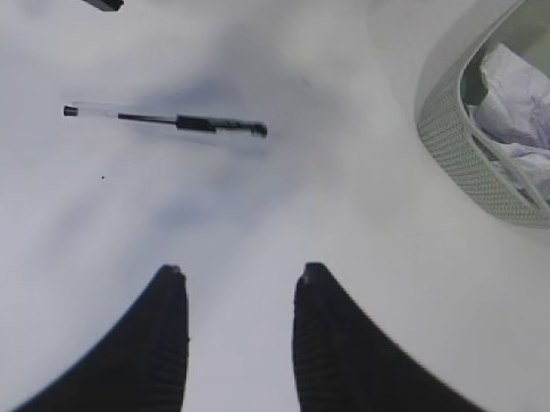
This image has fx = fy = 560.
Query: From the camera, how far is pixel (150, 183)?
1: 122 cm
2: 72 cm
3: 42 cm
Result: 3
Query: How far do you reckon pixel (150, 183) is from pixel (386, 208)?
1: 12 cm
2: 19 cm
Result: 2
Query: How far does pixel (215, 238) lie from the point of view of this shot?
1: 20 cm
2: 93 cm
3: 43 cm
4: 9 cm
Result: 3
Query: How far back from the lens is pixel (386, 208)?
1: 175 cm
2: 46 cm
3: 72 cm
4: 112 cm
Result: 2
Query: What distance is pixel (315, 19) from the camera at?
1: 93 cm
2: 47 cm
3: 359 cm
4: 182 cm
Result: 2
Query: Which is closer to where the photo was taken from, pixel (469, 314) or pixel (106, 355)?
1: pixel (106, 355)
2: pixel (469, 314)
Result: 1
Query: Let me know the depth of pixel (14, 200).
1: 40 cm
2: 19 cm
3: 9 cm
4: 87 cm
Result: 1
